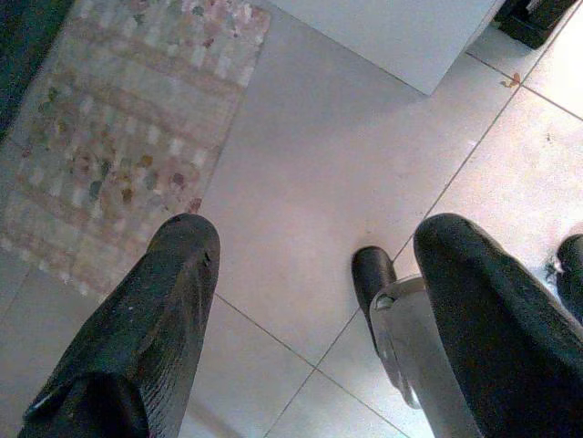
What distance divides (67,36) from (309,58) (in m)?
0.462

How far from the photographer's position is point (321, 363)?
0.638 metres

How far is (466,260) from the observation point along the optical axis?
0.257ft

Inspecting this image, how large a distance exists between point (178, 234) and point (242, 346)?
620mm

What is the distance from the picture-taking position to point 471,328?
75 mm

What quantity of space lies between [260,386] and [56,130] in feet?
2.024

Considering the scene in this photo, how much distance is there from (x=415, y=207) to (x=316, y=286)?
8.25 inches

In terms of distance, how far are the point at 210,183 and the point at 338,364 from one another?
38.3cm

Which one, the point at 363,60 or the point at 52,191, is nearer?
the point at 363,60

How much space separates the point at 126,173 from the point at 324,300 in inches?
16.88

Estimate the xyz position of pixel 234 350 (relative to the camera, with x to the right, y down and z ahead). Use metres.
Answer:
(-0.106, 0.238, 0.665)

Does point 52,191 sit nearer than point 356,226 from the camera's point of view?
No

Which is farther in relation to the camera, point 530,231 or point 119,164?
point 119,164

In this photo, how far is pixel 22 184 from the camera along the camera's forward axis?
0.731 meters

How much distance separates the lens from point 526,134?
0.556 metres

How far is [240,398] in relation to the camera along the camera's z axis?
0.670m

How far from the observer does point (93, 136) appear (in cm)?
69.1

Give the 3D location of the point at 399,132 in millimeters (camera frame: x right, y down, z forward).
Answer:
(168, -136, 585)

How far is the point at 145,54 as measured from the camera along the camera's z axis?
65.7cm

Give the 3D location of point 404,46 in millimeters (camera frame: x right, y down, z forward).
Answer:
(141, -218, 467)

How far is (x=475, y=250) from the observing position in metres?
0.079
